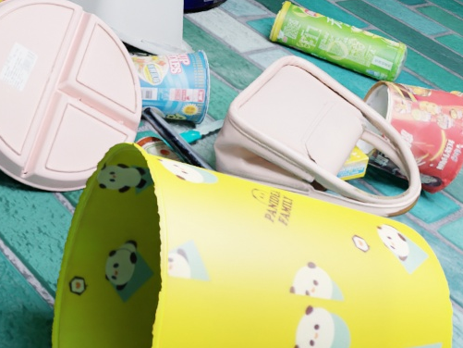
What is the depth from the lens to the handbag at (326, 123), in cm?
99.9
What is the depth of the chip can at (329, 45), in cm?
141.2
